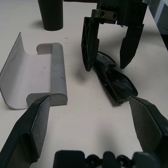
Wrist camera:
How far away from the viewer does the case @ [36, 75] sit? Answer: 249 millimeters
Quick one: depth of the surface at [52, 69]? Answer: 220 millimeters
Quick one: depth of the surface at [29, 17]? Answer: 498 millimeters
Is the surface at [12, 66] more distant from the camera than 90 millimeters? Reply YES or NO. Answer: YES
